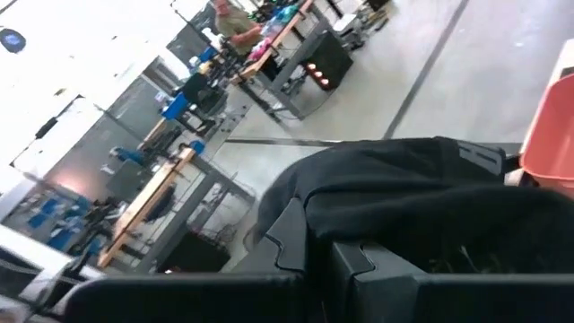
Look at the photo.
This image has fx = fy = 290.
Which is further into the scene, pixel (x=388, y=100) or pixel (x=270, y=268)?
pixel (x=388, y=100)

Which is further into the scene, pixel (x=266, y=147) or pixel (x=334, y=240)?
pixel (x=266, y=147)

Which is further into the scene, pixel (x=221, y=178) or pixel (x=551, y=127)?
pixel (x=221, y=178)

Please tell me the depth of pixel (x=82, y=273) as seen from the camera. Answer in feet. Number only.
8.2

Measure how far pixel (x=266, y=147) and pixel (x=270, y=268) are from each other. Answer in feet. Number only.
12.0

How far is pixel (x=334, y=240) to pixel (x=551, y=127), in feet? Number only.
1.8

